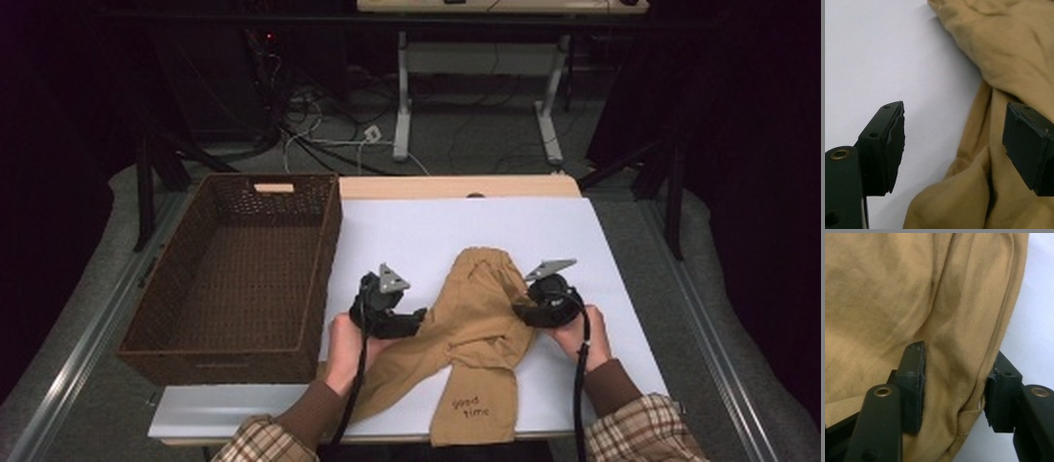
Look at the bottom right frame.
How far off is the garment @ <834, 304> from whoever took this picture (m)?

0.098 metres.

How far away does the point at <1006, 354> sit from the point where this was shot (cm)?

That's 13.4 centimetres.

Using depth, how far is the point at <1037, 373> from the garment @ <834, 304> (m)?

Around 0.123 metres, point to point.

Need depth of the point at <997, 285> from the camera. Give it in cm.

About 7.6 centimetres.

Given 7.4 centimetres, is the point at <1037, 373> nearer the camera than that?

No.

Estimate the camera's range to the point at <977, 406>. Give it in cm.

I'd estimate 7.9 centimetres.

